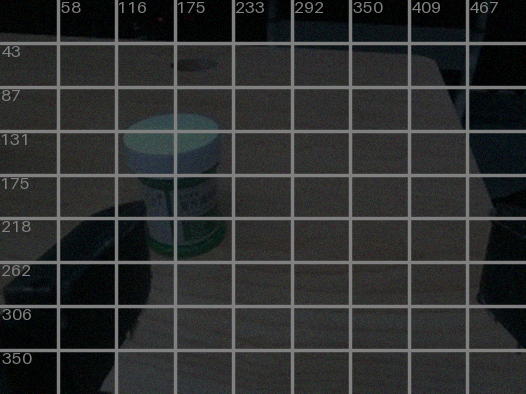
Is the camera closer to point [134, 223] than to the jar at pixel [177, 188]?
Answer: Yes.
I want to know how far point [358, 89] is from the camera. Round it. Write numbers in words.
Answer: Thirty-eight centimetres.
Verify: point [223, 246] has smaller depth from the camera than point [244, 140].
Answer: Yes.
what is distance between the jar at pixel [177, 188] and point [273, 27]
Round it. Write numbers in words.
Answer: One hundred thirty-six centimetres.
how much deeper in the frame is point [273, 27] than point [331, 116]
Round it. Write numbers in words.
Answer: One hundred eight centimetres.
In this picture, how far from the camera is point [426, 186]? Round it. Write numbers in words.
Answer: Twenty-four centimetres.
